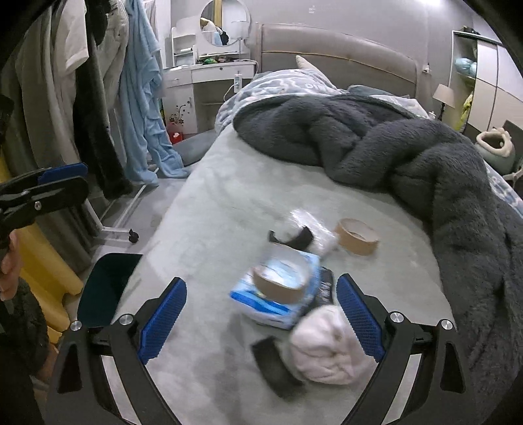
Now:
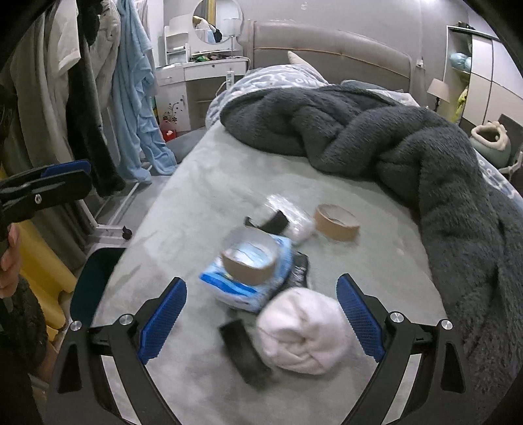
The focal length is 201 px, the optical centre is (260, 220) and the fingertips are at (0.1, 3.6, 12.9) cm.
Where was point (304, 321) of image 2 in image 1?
[337, 337]
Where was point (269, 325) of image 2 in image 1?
[303, 342]
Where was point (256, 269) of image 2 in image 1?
[288, 288]
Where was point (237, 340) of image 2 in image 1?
[267, 356]
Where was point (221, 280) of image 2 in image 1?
[253, 299]
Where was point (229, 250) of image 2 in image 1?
[258, 267]
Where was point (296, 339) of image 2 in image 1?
[327, 353]
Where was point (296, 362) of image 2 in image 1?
[327, 375]
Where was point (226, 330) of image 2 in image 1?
[258, 347]
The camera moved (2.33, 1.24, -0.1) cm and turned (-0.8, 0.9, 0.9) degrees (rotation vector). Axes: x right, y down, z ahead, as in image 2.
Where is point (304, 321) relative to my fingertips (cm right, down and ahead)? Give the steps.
In image 1: (337, 337)
Lens distortion: too large to triangulate
Estimated depth ≈ 11.4 cm
Right of the camera ≈ 2.8 cm
Down from the camera ≈ 6.4 cm
Offset = (right, down, depth) - fingertips = (2.8, 6.4, 11.4) - (0.1, 3.6, 12.9) = (2.7, 2.8, -1.5) cm
Would closing now pinch that exact spot? no
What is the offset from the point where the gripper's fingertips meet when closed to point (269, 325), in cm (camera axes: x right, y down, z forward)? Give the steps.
In image 1: (303, 342)
Lens distortion: too large to triangulate
Estimated depth ≈ 12.1 cm
Right of the camera ≈ 0.6 cm
Down from the camera ≈ 7.0 cm
Offset = (right, down, depth) - fingertips = (0.6, 7.0, 12.1) - (0.1, 3.6, 12.9) = (0.5, 3.4, -0.8) cm
Would closing now pinch that exact spot? no
